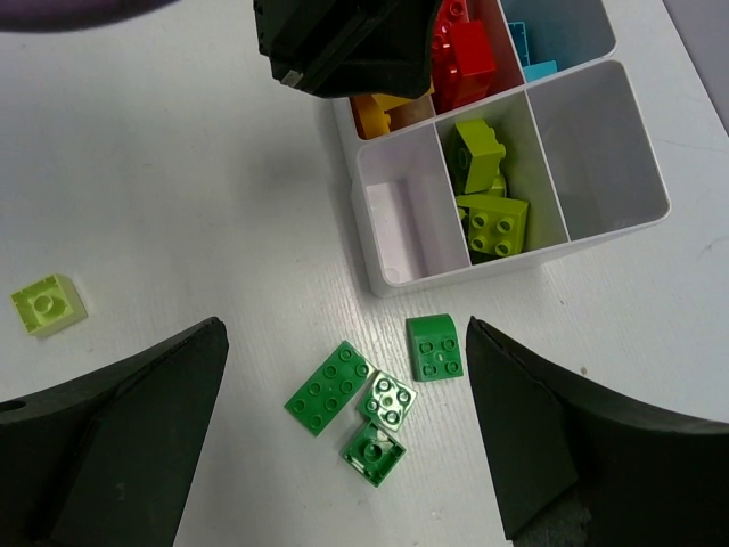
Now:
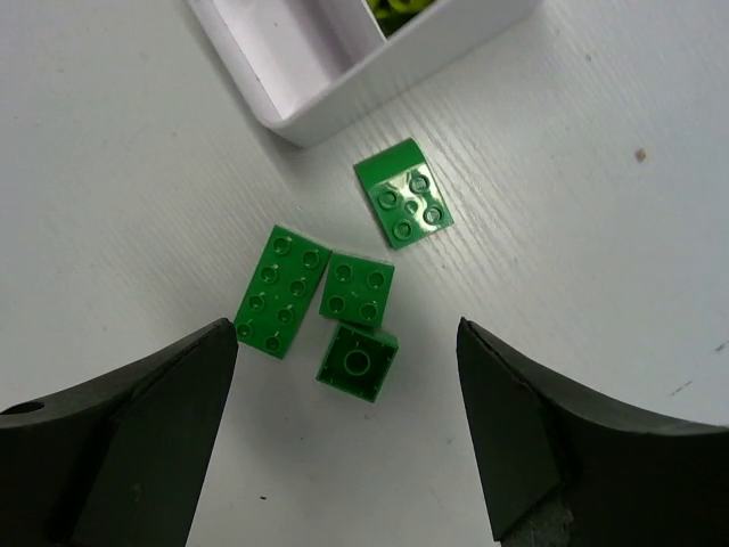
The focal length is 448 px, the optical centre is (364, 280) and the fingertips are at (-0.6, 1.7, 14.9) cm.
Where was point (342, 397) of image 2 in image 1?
[355, 477]
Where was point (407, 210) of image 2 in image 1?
[436, 358]
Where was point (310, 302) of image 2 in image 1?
[350, 399]
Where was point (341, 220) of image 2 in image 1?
[386, 351]
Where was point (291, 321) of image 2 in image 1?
[335, 409]
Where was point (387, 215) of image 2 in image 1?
[423, 357]
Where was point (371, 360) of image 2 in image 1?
[383, 454]
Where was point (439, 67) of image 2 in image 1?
[475, 278]
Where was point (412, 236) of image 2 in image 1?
[435, 376]
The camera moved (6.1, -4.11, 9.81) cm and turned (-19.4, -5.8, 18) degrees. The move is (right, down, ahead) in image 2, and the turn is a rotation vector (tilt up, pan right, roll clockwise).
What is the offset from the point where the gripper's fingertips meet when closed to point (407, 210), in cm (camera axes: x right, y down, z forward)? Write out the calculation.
In image 1: (436, 358)
Lens distortion: small
With the camera's turn undone = (436, 358) rotated by (19.4, 5.8, -18) degrees = (481, 173)
Parallax in x = 481 − 407 = 74 px
Pixels from centre = 481 − 364 = 117 px
Depth = (focal length × move right − pixels from centre × move ahead) / parallax = (448 × 6.1 − 117 × 9.81) / 74 = (2732.8 − 1147.77) / 74 = 1585.03 / 74 = 21.4 cm
Right of the camera = (x − centre x) × depth / focal length = (407 − 364) × 21.4 / 448 = 2.1 cm
Down from the camera = (y − centre y) × depth / focal length = (210 − 280) × 21.4 / 448 = -3.3 cm
Offset = (right, down, depth) − fingertips = (2.1, -3.3, 21.4) − (-0.6, 1.7, 14.9) = (2.7, -5.0, 6.5) cm
Between the fingers? no
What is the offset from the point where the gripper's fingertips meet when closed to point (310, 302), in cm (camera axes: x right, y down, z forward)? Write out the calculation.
In image 1: (350, 399)
Lens distortion: small
With the camera's turn undone = (350, 399) rotated by (19.4, 5.8, -18) degrees = (408, 239)
Parallax in x = 408 − 310 = 98 px
Pixels from centre = 408 − 364 = 44 px
Depth = (focal length × move right − pixels from centre × move ahead) / parallax = (448 × 6.1 − 44 × 9.81) / 98 = (2732.8 − 431.64) / 98 = 2301.16 / 98 = 23.5 cm
Right of the camera = (x − centre x) × depth / focal length = (310 − 364) × 23.5 / 448 = -2.8 cm
Down from the camera = (y − centre y) × depth / focal length = (302 − 280) × 23.5 / 448 = 1.2 cm
Offset = (right, down, depth) − fingertips = (-2.8, 1.2, 23.5) − (-0.6, 1.7, 14.9) = (-2.2, -0.5, 8.6) cm
Between the fingers? no
